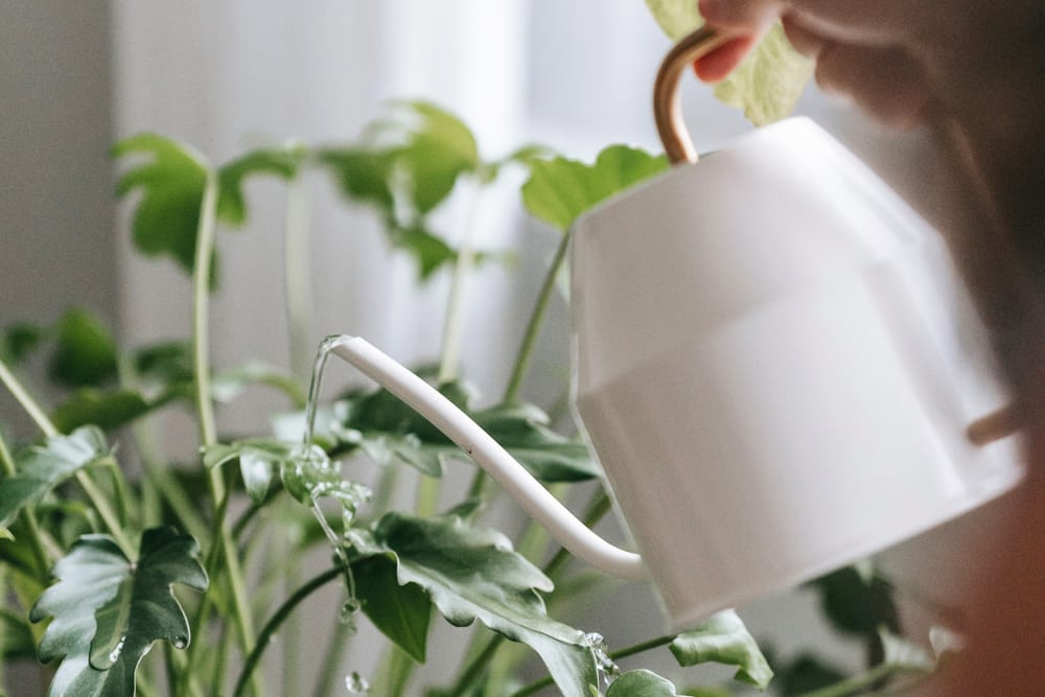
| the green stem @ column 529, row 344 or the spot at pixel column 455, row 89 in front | green stem @ column 529, row 344 |
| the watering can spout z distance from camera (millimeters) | 558 |
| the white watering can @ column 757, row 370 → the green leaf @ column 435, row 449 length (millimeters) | 206 |
